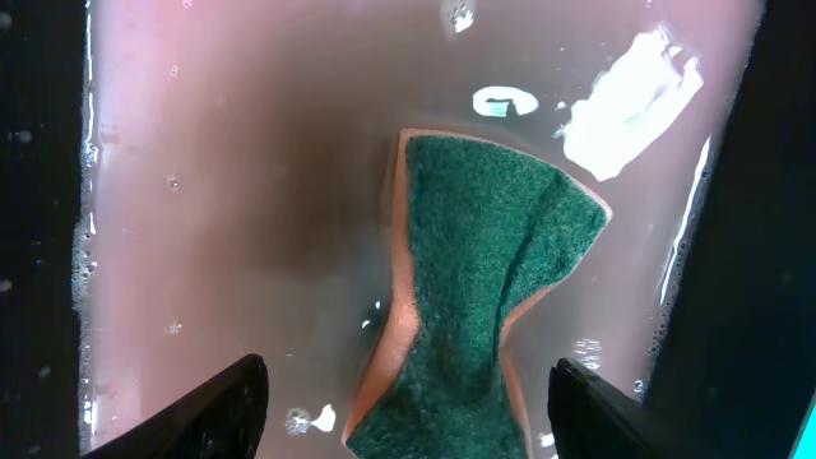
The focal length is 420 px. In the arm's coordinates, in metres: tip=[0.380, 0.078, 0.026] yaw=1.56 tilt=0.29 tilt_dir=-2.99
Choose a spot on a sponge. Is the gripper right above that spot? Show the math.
Sponge: pixel (500, 222)
Spot straight below the gripper: (405, 372)
Offset right in the image ≈ 0.020 m
Offset up in the image ≈ 0.037 m
Image right, in the arm's axes = (cos(yaw), sin(yaw)) = (cos(1.56), sin(1.56)) = (0.011, 1.000)
Image up, in the arm's axes = (-sin(yaw), cos(yaw)) = (-1.000, 0.011)
Move = offset right × image right + offset up × image up = 0.020 × (0.011, 1.000) + 0.037 × (-1.000, 0.011) = (-0.037, 0.020) m
New position = tip + move = (0.380, 0.078) + (-0.037, 0.020) = (0.343, 0.098) m
Distance to move = √((-0.037)² + 0.020²) = 0.042 m
Lined up (within 0.02 m)? 0.042 ≥ 0.02, so no
